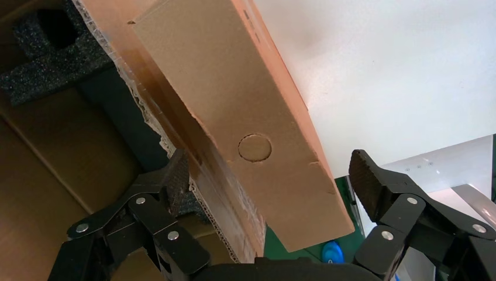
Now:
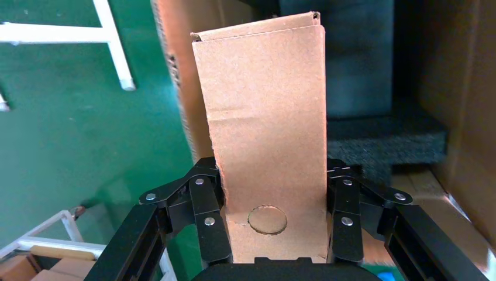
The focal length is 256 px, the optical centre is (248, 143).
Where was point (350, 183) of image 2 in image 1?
on the gripper
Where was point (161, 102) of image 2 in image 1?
hidden
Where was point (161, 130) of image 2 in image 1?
hidden
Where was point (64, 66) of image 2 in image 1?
out of view
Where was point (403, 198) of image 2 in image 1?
on the gripper
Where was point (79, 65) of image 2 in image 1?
out of view
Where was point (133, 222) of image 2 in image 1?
on the gripper
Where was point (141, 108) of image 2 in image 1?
hidden
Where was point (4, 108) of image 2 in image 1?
out of view
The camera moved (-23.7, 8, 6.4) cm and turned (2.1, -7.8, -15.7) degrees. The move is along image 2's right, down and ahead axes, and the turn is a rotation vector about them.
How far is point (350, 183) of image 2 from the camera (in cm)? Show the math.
Same point in image 1: it moves with the camera, so can't triangulate
Depth ≈ 12.5 cm
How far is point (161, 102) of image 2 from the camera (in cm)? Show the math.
Same point in image 1: hidden, so can't triangulate
Depth ≈ 105.1 cm
